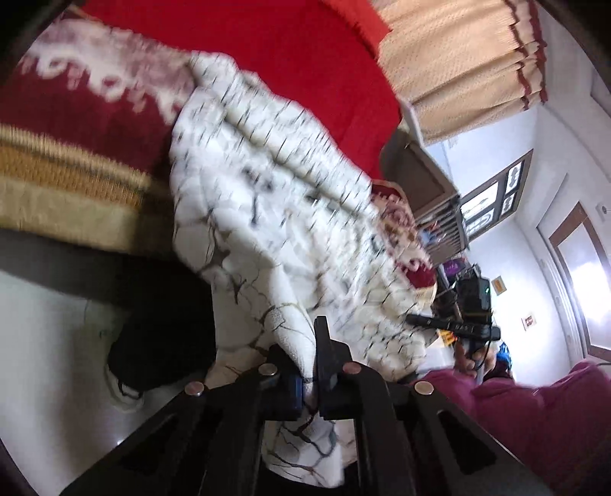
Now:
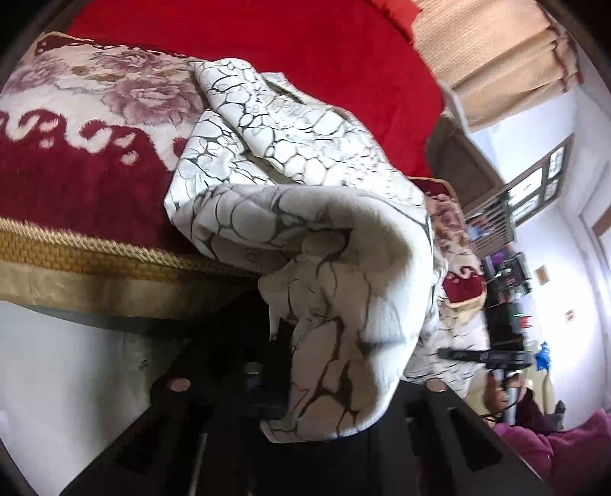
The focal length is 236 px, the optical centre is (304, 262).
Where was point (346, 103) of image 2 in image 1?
[309, 105]
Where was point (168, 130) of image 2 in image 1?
[169, 95]
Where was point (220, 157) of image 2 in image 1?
[207, 119]
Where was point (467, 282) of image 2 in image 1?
[416, 274]
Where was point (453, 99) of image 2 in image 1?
[410, 112]
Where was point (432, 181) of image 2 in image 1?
[384, 183]
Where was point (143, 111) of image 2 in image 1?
[149, 79]
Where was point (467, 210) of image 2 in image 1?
[418, 214]
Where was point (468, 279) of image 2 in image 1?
[417, 271]
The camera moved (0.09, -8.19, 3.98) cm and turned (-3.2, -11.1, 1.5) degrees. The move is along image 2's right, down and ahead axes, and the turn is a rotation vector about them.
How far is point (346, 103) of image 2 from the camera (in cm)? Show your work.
Same point in image 1: (309, 105)
Lens distortion: too large to triangulate
Estimated depth ≈ 55.9 cm
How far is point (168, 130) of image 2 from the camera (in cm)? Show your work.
Same point in image 1: (169, 95)
Lens distortion: too large to triangulate
Estimated depth ≈ 17.5 cm
